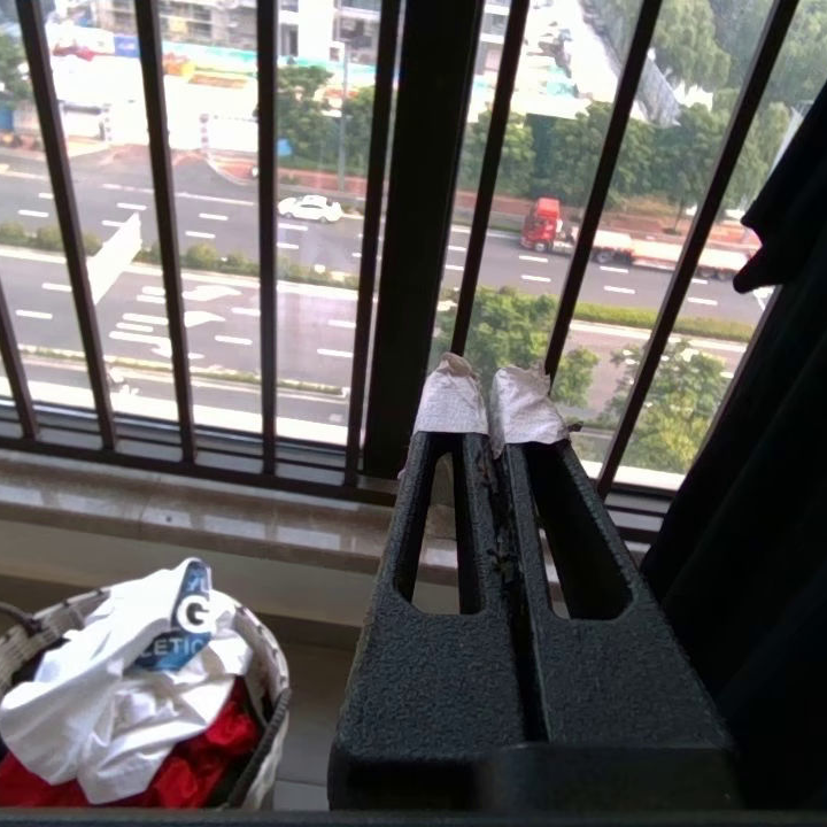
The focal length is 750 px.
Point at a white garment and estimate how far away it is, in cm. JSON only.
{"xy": [93, 719], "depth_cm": 75.6}
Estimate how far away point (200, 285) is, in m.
1.04
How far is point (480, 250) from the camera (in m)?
0.97
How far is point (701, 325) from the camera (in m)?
1.01
